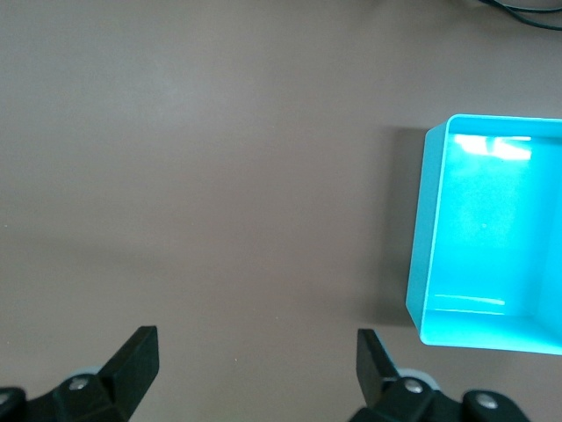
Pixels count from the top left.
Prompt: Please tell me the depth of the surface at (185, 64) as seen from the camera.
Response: 0.541 meters

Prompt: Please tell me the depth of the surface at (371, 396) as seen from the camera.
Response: 0.122 meters

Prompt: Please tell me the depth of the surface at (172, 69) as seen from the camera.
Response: 0.543 meters

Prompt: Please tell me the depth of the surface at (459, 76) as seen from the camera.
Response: 0.524 meters

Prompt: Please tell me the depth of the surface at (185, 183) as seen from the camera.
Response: 0.568 meters

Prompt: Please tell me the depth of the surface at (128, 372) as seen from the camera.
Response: 0.121 meters

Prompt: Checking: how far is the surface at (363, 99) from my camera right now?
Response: 0.535 meters

